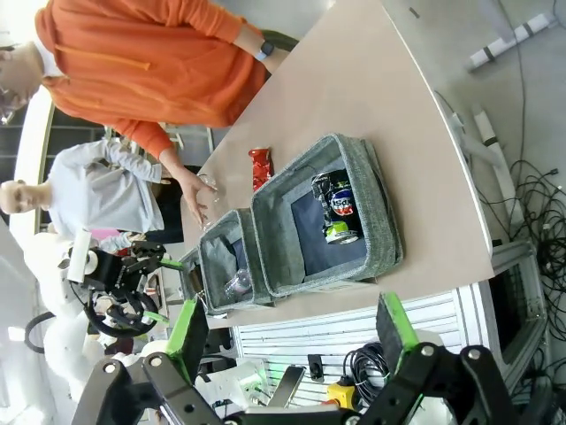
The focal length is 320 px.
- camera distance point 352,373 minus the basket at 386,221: 255mm
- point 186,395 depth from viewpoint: 81mm
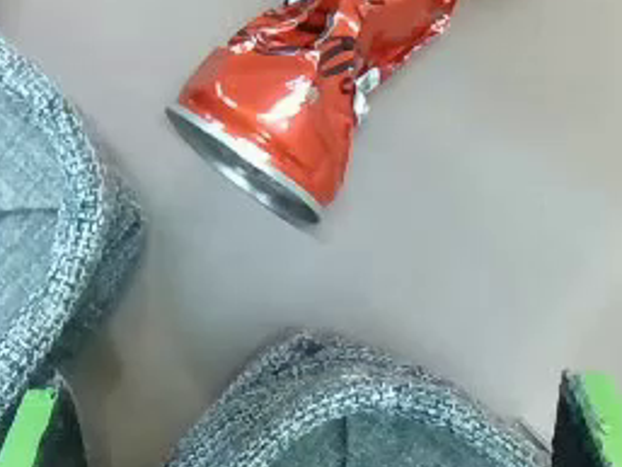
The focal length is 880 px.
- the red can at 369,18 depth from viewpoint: 226mm
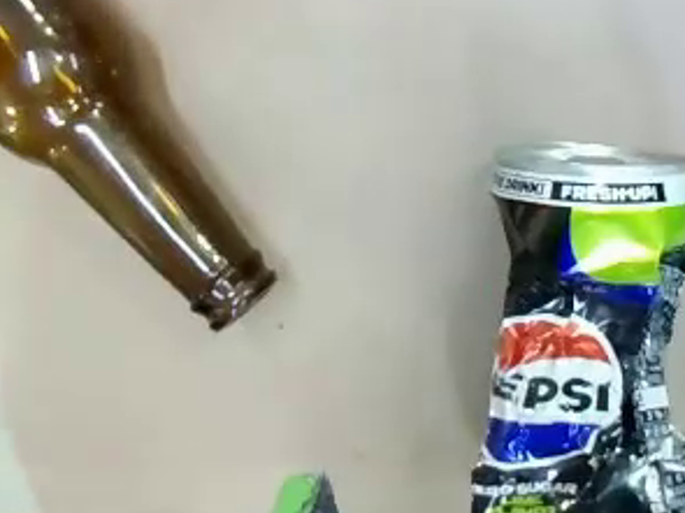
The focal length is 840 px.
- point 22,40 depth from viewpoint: 225mm
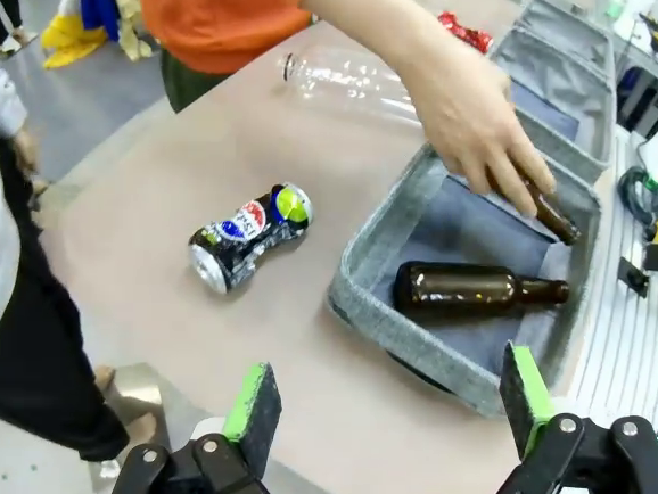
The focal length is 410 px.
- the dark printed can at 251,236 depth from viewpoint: 393mm
